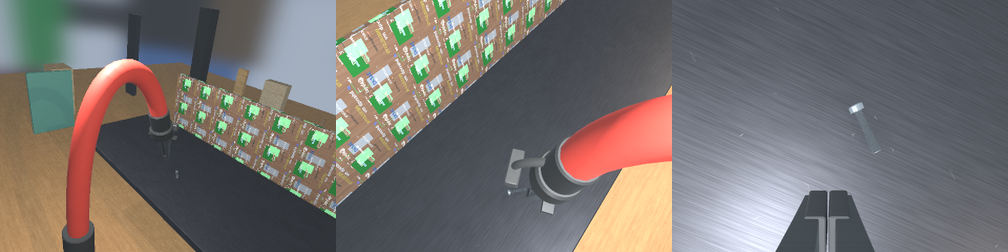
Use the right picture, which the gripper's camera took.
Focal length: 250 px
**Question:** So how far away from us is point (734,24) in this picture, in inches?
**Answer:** about 8.2 in

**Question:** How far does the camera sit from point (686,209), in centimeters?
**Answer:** about 19.2 cm

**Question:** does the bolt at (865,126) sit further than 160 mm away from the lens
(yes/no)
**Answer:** yes

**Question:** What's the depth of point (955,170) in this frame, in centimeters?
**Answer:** about 22.3 cm

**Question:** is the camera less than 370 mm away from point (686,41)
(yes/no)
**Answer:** yes

